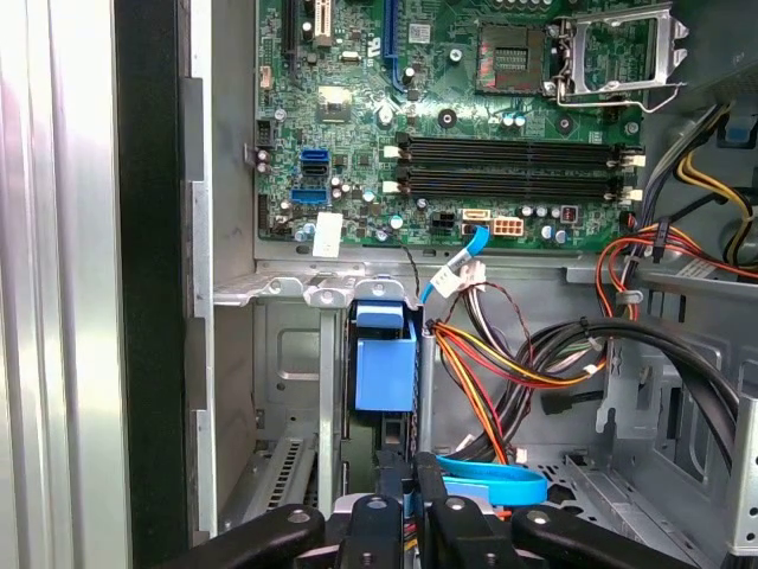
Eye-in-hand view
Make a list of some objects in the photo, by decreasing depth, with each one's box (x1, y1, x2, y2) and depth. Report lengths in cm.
- green motherboard: [256, 0, 650, 251]; 29.4 cm
- black memory slot: [398, 168, 622, 202]; 29.3 cm
- black memory slot: [397, 133, 619, 170]; 29.1 cm
- black memory slot: [281, 0, 297, 64]; 27.9 cm
- blue cable strap: [419, 226, 490, 303]; 25.5 cm
- black cable bundle: [449, 318, 738, 469]; 21.7 cm
- blue plastic drive bracket: [355, 301, 417, 413]; 16.8 cm

